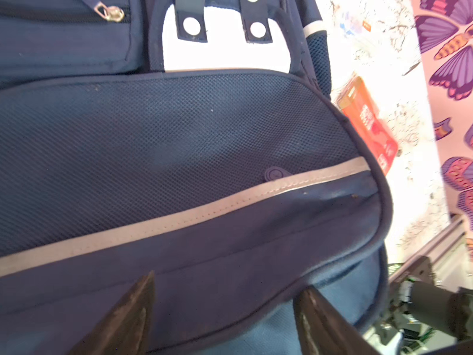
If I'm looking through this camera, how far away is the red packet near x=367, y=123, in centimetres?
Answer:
36.6 cm
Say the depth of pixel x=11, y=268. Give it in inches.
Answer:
3.2 in
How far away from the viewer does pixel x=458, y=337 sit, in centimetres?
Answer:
32.8 cm
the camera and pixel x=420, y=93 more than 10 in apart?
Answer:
yep
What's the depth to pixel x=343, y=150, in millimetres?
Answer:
134 mm
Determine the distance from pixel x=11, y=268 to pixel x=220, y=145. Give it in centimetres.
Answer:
11.4 cm
